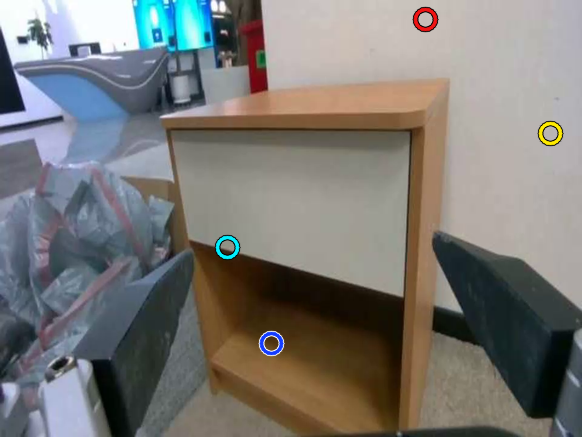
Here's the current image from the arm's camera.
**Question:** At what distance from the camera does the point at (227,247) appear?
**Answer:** approx. 50.1 cm

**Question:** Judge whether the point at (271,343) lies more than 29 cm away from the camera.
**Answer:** yep

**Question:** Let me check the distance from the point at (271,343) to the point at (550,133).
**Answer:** approx. 61.0 cm

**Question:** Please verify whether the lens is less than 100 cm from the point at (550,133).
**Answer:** yep

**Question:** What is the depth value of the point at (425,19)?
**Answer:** approx. 55.9 cm

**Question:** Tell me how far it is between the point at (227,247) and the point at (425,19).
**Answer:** approx. 49.0 cm

